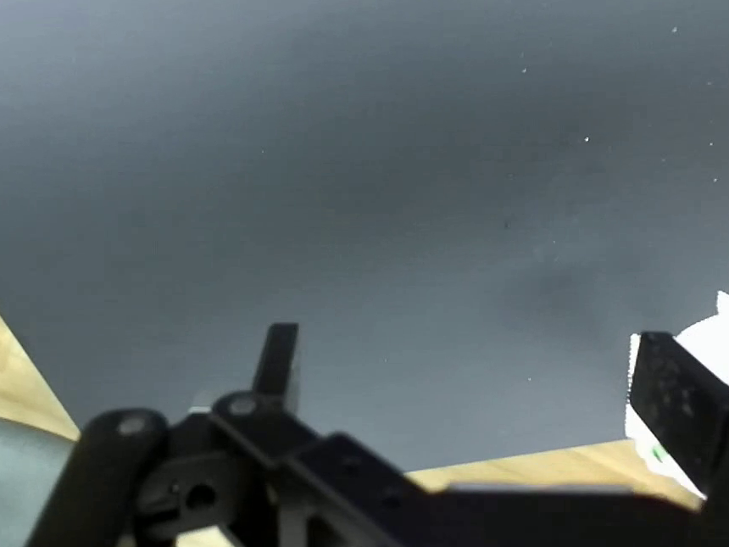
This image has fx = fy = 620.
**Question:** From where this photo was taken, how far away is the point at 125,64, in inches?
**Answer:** I'd estimate 21 inches.

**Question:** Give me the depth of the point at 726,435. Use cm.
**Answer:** That's 12 centimetres.

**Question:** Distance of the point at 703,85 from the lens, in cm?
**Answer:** It's about 54 centimetres away.

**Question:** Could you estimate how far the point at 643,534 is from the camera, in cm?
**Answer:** 9 centimetres, roughly.

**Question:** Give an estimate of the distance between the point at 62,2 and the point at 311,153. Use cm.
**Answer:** It's about 24 centimetres.

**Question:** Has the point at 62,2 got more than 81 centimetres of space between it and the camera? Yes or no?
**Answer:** No

